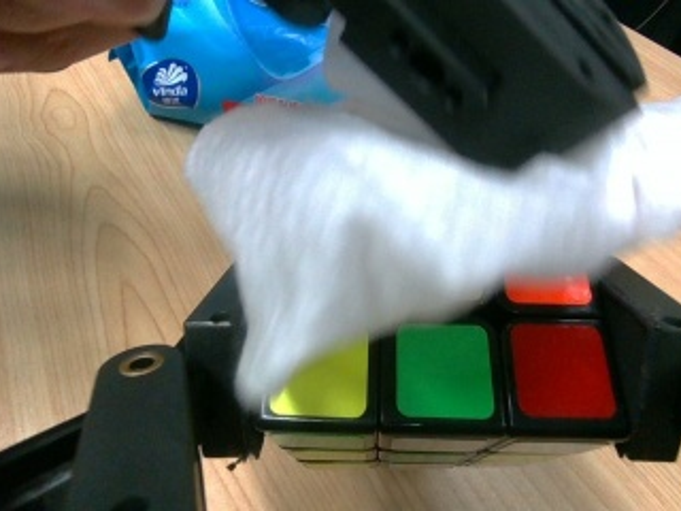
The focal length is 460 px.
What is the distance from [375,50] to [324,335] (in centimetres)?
4.1

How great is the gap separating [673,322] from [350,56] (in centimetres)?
6.4

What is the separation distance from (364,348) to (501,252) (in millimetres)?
27

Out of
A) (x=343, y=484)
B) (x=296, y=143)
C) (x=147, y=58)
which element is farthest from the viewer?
(x=147, y=58)

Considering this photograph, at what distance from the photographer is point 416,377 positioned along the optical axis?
74mm

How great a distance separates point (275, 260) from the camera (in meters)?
0.077

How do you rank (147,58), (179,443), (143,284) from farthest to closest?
(147,58) → (143,284) → (179,443)

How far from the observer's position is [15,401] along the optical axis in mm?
173

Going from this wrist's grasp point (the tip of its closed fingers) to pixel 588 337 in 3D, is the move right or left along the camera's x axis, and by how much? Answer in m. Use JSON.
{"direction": "right", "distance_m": 0.025}

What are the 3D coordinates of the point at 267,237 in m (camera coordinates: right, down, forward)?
(-0.012, -0.003, 0.076)

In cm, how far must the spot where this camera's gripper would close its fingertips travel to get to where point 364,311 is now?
3.7

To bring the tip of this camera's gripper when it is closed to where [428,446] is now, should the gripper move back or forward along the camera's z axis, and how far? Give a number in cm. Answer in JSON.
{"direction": "back", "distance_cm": 3.5}

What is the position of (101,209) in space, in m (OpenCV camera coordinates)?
(-0.116, -0.022, 0.235)

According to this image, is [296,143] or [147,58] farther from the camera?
[147,58]

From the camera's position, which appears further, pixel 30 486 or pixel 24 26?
pixel 24 26

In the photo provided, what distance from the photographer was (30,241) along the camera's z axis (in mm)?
220

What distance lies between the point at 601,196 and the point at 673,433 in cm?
4.0

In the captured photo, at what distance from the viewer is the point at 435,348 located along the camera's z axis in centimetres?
7.6

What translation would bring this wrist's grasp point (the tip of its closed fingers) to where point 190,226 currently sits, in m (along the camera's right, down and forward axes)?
(-0.090, -0.020, 0.120)

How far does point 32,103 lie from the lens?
28.5 cm

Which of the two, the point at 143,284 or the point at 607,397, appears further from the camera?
the point at 143,284

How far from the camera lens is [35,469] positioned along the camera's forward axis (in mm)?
66

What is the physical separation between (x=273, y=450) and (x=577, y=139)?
0.472ft

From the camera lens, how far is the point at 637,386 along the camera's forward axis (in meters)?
0.068

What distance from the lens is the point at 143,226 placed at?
229mm

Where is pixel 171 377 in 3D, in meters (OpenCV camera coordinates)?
(-0.023, 0.017, 0.065)
